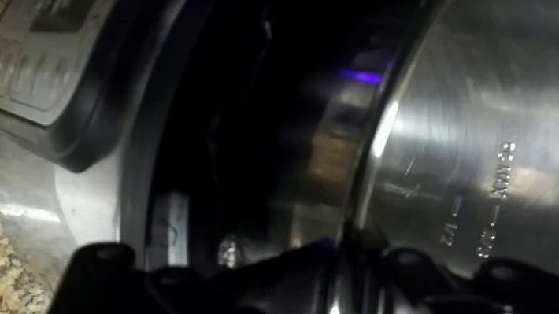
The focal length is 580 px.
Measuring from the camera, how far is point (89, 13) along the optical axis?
0.174m

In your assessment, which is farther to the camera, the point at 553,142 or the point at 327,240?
the point at 553,142

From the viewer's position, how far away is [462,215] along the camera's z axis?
266mm

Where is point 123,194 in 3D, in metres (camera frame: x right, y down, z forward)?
(-0.042, 0.010, 0.153)

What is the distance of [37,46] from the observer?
0.192 m

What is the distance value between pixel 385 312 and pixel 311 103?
2.15 inches

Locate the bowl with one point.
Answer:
(501, 93)

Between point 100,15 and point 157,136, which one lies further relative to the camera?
point 100,15

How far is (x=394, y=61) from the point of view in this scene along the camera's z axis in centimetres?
14.0

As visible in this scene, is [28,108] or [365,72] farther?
[28,108]

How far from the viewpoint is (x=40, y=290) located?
1.071ft

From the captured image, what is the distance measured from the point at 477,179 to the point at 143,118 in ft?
0.553

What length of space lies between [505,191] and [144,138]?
0.575ft

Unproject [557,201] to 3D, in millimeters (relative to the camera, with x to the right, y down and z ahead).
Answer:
(117, 19, 252)

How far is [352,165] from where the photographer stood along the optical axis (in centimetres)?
13.9

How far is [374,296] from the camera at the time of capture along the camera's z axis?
13.5cm

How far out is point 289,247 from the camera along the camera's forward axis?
0.150 meters

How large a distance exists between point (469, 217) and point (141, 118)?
171mm
